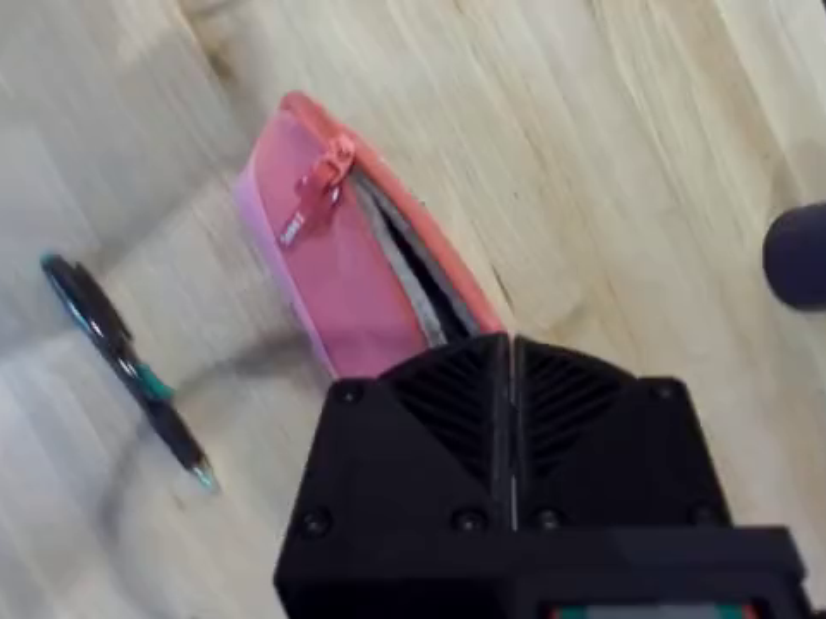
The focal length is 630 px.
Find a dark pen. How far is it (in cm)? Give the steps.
Pixel: (90, 308)
Endpoints: (53, 254), (216, 489)
Apparent size = √((216 − 53)² + (489 − 254)²) = 286 px
Physical size ≈ 14.4 cm
Depth = focal length × physical size ÷ apparent size = 630 × 14.4 ÷ 286 = 31.7 cm
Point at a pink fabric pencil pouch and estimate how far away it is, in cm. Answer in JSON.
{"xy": [369, 269], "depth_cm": 27.8}
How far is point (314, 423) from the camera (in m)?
0.35
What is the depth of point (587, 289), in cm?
40.1
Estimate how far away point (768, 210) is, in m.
0.44
